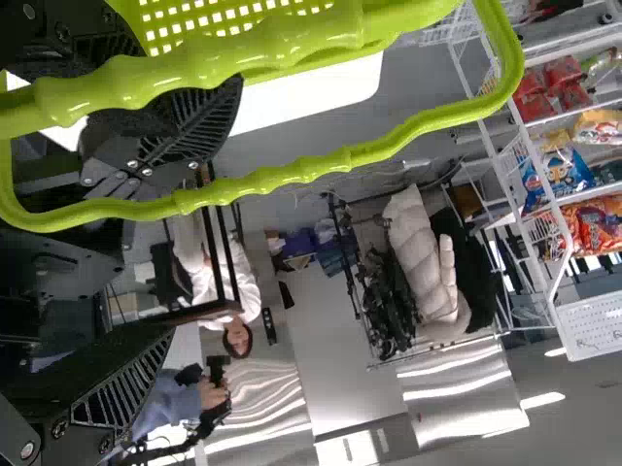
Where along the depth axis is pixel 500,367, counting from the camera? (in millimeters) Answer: It's about 3490 mm away.
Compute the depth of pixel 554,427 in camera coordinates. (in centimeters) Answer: Pixel 554,427 sits about 395.0 cm away.
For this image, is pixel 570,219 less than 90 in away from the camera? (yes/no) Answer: Yes
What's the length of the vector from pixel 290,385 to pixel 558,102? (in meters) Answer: Estimated: 3.168 m.
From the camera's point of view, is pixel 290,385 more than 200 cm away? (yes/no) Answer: Yes
